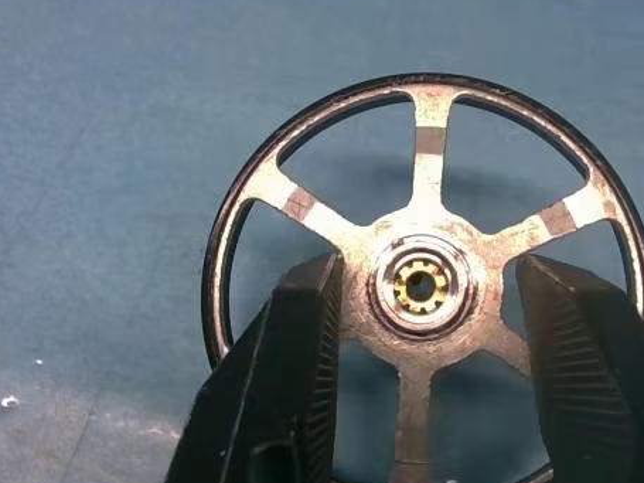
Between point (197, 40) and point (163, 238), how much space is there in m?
0.077

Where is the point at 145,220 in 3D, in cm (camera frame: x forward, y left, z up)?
(15.4, 4.8, 0.6)

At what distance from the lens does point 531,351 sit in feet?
0.273

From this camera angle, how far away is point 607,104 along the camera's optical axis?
0.575 feet

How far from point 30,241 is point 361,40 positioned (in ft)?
0.390

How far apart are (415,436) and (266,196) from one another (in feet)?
0.158

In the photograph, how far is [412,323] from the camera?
96 millimetres

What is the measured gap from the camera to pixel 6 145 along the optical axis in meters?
0.168

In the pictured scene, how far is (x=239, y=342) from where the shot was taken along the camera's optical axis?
0.074 m

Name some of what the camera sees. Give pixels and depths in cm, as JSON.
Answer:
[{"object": "spoked rotor", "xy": [426, 295], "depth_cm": 9.6}]

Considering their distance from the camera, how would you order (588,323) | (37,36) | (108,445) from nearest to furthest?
(588,323)
(108,445)
(37,36)

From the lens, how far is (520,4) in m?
0.198

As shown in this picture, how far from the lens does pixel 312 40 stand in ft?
0.615

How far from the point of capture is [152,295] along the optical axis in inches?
5.67

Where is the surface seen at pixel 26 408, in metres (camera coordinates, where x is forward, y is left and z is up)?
(0.132, 0.066, -0.037)

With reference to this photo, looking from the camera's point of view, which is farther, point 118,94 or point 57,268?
point 118,94

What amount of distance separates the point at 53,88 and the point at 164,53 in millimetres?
36

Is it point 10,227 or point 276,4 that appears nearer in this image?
point 10,227
